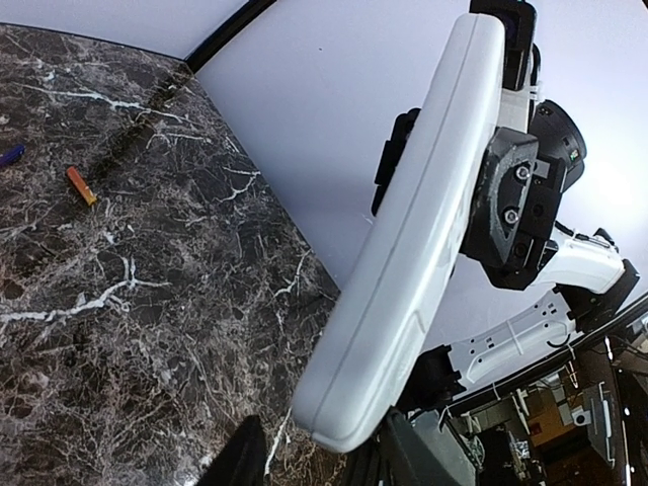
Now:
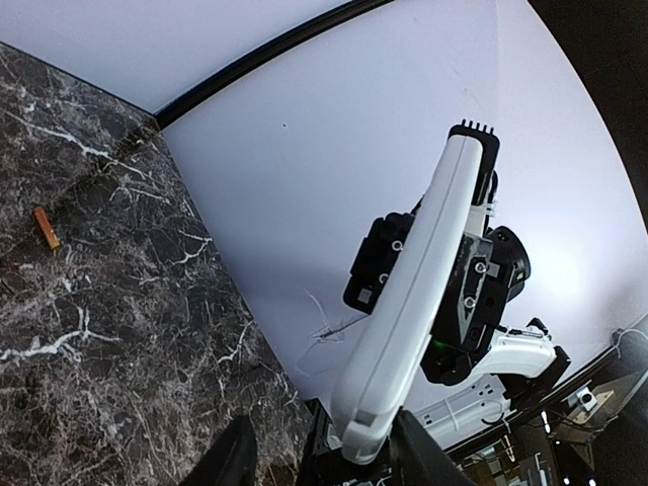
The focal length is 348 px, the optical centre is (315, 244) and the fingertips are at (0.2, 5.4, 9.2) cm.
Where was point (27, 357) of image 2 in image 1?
[73, 315]
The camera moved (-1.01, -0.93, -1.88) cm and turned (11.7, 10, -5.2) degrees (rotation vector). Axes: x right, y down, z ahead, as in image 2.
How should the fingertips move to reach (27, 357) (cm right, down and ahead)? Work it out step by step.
In image 1: (73, 315)
Lens distortion: too large to triangulate
Estimated depth: about 18.9 cm
Right of the camera: about -21.6 cm
Down from the camera: about 8.5 cm
From the fingertips = (right, down, depth) - fingertips = (-21.6, 8.5, 18.9) - (0.2, 5.4, 9.2) = (-21.8, 3.1, 9.7) cm
If I closed now, would that point be between the fingertips? no
